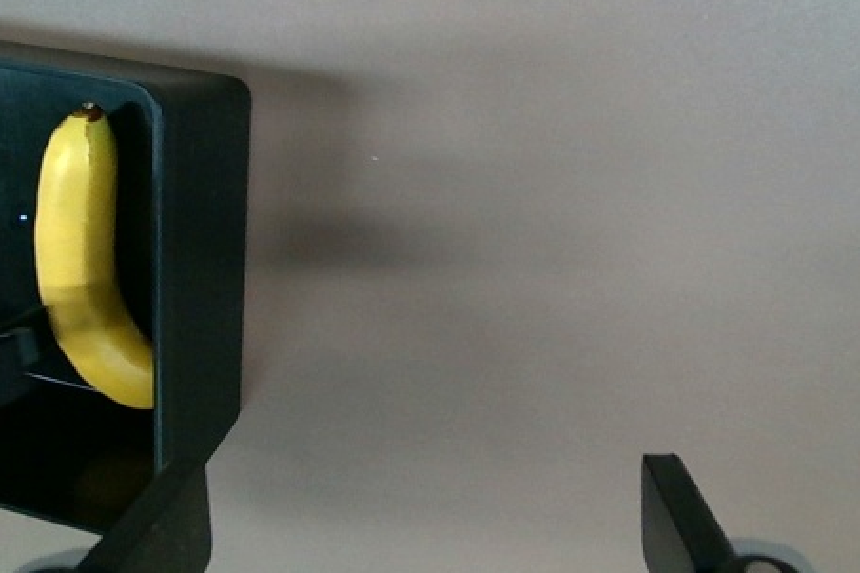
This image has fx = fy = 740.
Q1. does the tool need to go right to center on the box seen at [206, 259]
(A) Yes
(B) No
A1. B

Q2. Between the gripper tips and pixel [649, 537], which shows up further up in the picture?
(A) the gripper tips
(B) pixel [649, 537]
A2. A

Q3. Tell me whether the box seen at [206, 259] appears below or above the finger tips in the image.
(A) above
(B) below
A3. A

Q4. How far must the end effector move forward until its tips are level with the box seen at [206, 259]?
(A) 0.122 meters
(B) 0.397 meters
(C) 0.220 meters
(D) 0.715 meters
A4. C

